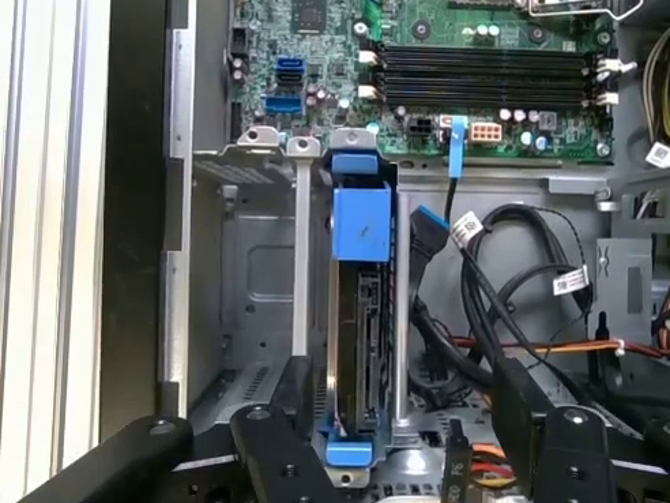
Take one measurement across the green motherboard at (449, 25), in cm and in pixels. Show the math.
True size ~ 24.1 cm
Edges: (233, 25), (610, 25)
Size in the image = 610 - 233 = 377 px
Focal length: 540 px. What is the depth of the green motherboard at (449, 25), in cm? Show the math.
Distance from the camera = focal length * true size / size in the image = 540 * 24.1 / 377 = 34.5 cm
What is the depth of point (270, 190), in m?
0.350
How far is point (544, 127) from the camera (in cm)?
33.6
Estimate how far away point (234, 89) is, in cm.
33.7
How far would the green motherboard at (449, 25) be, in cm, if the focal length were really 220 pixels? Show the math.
Distance from the camera = focal length * true size / size in the image = 220 * 24.1 / 377 = 14.1 cm
